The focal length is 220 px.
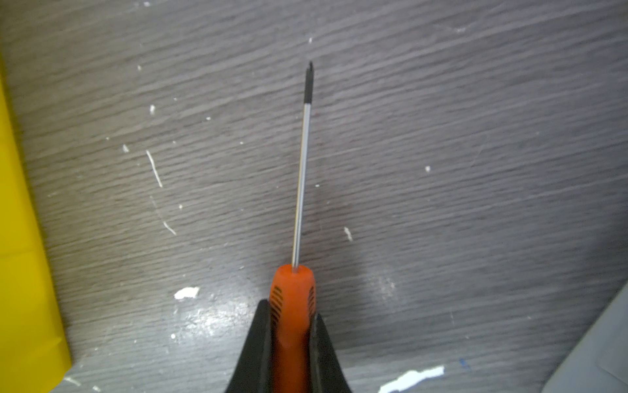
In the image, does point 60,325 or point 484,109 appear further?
point 60,325

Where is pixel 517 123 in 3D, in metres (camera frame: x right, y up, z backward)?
(0.084, 0.026, -0.086)

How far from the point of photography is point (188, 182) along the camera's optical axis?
0.098 metres

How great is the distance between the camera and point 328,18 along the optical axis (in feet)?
0.287

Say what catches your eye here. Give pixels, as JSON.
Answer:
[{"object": "screwdriver", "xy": [293, 282]}]

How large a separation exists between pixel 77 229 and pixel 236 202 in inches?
3.12

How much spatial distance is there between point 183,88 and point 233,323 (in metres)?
0.102

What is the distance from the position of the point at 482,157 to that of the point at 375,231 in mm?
51

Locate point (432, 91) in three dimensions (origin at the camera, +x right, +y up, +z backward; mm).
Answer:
(51, 39, -87)

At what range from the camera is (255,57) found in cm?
9.1

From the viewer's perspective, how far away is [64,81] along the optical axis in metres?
0.097

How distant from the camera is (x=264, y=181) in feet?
0.314

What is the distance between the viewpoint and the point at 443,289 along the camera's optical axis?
0.312 feet

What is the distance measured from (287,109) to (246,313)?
0.088m

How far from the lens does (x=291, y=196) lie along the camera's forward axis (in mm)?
96

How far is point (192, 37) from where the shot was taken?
92 mm

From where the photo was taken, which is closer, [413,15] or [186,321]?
[413,15]
